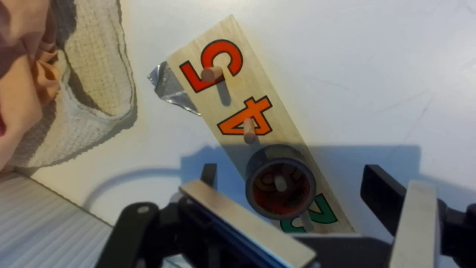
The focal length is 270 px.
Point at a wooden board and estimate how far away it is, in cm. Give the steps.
Location: (220, 48)
Edge pixels: (230, 158), (293, 122)
Size in the image = sqrt((293 - 230)**2 + (158 - 122)**2) = 73 px
Real size ~ 5.2 cm
Depth = focal length * real size / size in the image = 270 * 5.2 / 73 = 19.2 cm
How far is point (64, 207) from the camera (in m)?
0.220
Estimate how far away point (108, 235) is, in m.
0.224
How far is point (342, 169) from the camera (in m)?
0.212
